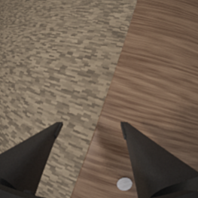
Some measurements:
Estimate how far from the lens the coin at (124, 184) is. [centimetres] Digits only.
15.8
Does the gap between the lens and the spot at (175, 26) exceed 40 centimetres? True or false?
False.
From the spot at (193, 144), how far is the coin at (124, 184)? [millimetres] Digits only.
115
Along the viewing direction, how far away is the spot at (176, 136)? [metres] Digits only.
0.165
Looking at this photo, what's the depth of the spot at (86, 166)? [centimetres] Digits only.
17.4
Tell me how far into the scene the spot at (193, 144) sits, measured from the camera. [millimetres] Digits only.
156
